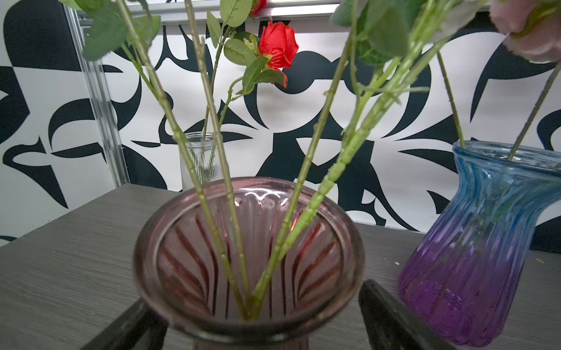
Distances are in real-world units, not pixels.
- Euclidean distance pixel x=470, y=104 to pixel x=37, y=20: 91.2 centimeters
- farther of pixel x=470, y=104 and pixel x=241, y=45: pixel x=470, y=104
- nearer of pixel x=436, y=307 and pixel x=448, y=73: pixel x=436, y=307
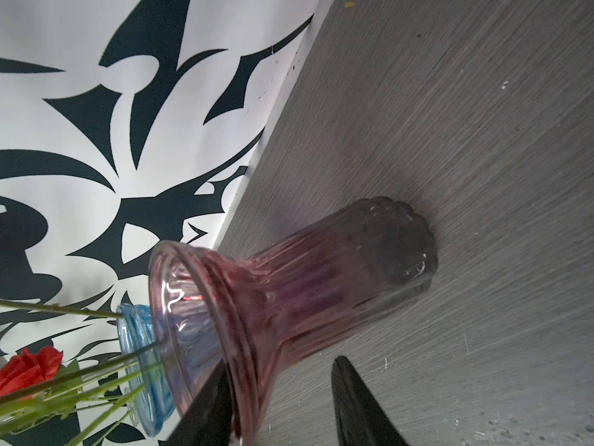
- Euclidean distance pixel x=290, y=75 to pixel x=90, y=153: 25.8 centimeters
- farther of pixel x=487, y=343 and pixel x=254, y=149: pixel x=254, y=149
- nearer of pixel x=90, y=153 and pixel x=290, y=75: pixel x=90, y=153
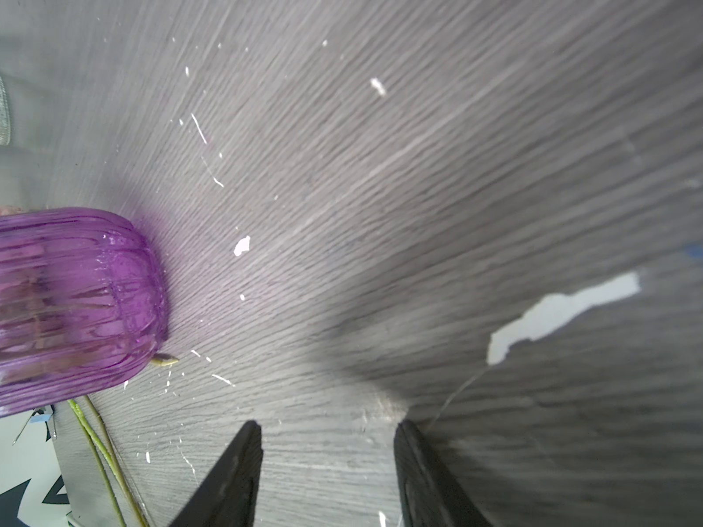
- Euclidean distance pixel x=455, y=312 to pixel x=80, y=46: 28.7 centimeters
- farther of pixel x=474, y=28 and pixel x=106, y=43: pixel x=106, y=43
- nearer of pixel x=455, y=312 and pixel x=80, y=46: pixel x=455, y=312
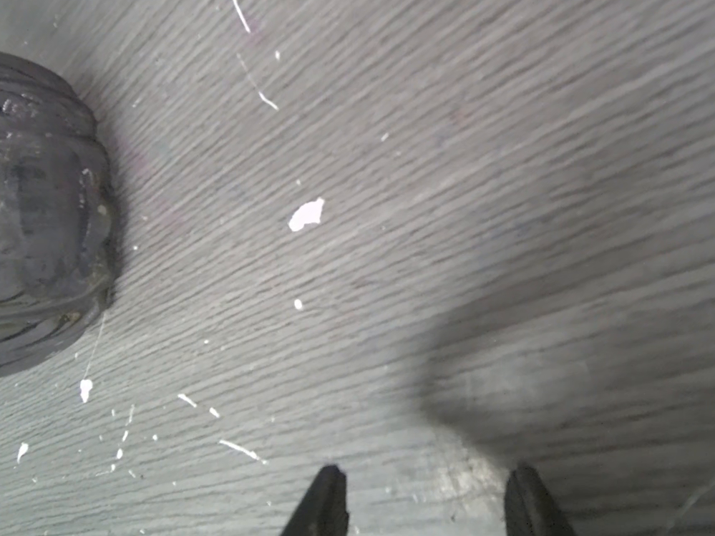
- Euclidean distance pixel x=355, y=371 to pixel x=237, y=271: 4.6 centimeters
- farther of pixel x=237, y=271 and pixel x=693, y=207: pixel x=237, y=271
